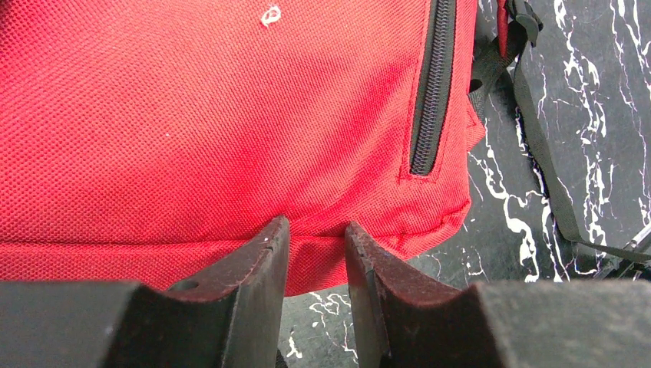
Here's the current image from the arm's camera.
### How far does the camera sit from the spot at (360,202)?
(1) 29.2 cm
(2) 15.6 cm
(2)

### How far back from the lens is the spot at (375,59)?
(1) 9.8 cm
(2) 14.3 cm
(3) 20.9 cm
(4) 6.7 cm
(2)

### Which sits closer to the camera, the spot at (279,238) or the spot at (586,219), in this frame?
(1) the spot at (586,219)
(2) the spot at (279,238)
(2)

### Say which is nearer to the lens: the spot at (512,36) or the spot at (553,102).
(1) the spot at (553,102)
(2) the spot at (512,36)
(2)

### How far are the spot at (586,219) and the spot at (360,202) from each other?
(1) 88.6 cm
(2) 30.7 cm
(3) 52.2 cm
(2)

